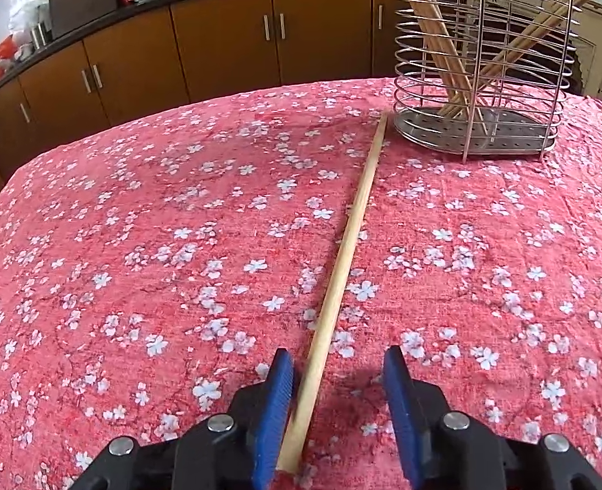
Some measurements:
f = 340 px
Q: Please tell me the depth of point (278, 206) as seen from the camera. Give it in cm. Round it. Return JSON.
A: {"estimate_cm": 19}
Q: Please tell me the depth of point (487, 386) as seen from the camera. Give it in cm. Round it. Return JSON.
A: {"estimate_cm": 11}
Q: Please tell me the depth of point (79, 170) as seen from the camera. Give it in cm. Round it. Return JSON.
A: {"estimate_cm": 26}
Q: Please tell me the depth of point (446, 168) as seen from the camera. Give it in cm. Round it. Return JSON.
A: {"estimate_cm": 20}
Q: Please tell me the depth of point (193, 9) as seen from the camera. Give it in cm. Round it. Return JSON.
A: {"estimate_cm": 96}
